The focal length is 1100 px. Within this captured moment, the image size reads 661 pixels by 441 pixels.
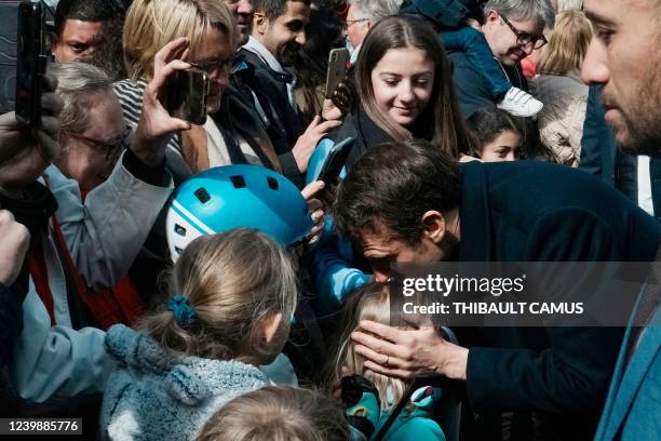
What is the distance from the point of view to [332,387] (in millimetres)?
3395

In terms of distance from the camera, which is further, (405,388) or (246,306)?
(405,388)

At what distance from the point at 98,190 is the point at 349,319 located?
909 mm

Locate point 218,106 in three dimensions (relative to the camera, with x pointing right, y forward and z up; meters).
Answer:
(-0.41, 4.05, 0.42)

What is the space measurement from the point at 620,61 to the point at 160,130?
4.92ft

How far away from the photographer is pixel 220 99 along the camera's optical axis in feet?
13.4

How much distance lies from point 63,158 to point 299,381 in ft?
3.40

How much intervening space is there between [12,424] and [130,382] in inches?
11.6

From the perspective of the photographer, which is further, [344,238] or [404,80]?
[404,80]

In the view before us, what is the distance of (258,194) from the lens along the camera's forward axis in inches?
139

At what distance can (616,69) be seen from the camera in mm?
2262

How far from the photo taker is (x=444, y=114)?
4.61 m

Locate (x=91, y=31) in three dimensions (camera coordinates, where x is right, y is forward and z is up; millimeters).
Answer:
(-1094, 5055, 862)

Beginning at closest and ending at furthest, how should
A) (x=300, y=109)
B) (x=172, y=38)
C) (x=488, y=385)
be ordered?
(x=488, y=385) → (x=172, y=38) → (x=300, y=109)

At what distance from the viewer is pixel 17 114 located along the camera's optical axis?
2705 millimetres

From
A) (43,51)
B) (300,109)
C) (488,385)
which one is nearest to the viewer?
(43,51)

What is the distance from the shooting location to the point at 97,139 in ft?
11.3

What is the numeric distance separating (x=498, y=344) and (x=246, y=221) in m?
0.88

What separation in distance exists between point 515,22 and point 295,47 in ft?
4.66

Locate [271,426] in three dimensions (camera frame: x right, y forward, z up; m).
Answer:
(-0.12, 2.31, -0.43)

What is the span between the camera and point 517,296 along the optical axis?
10.7 ft

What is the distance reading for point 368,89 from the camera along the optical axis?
15.1 feet

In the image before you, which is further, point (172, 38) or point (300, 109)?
point (300, 109)
